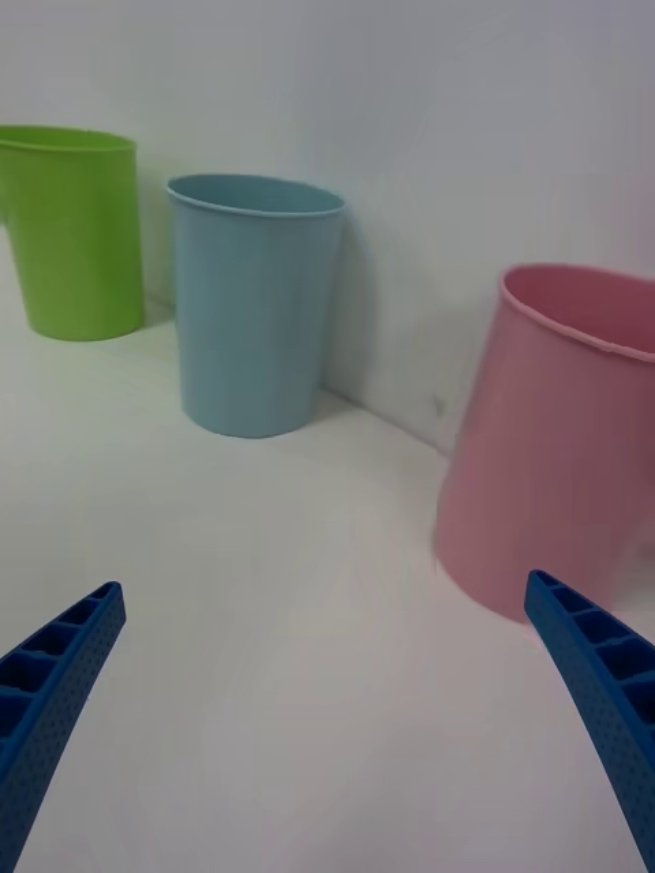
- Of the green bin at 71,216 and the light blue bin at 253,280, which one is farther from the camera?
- the green bin
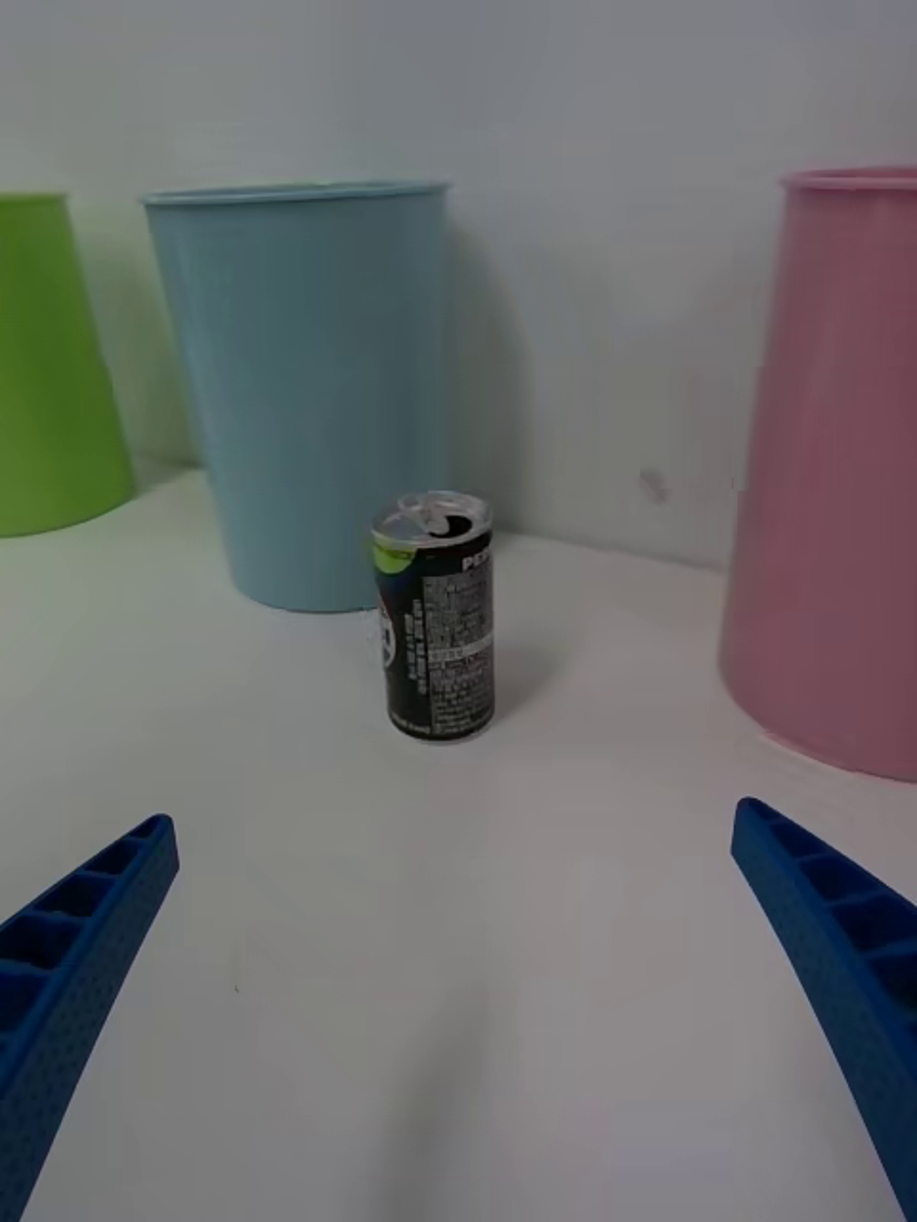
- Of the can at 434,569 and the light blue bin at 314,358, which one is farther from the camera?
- the light blue bin
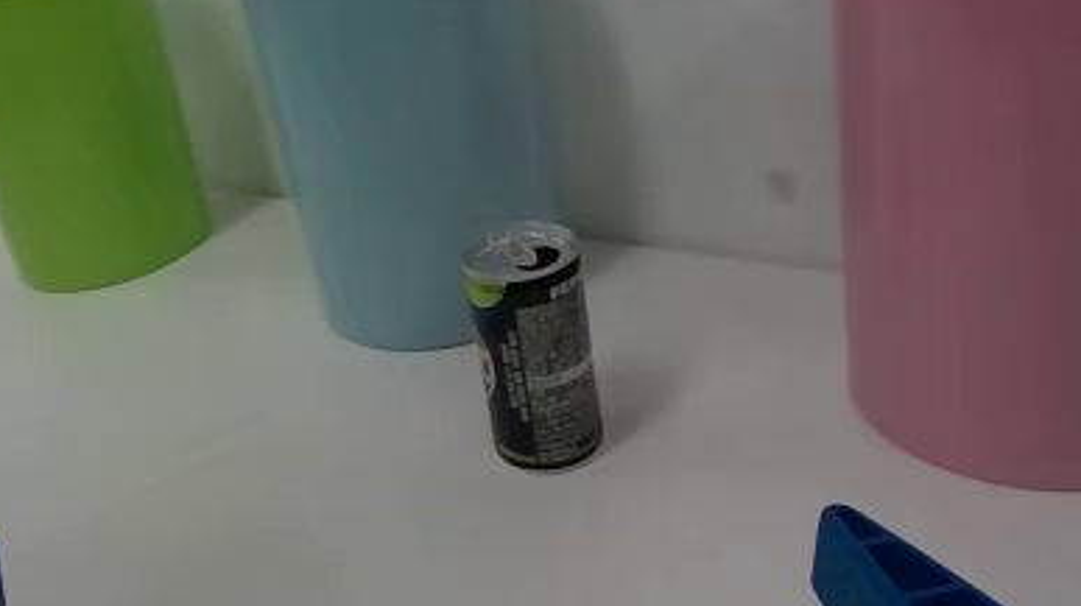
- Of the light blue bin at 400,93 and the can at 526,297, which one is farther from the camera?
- the light blue bin
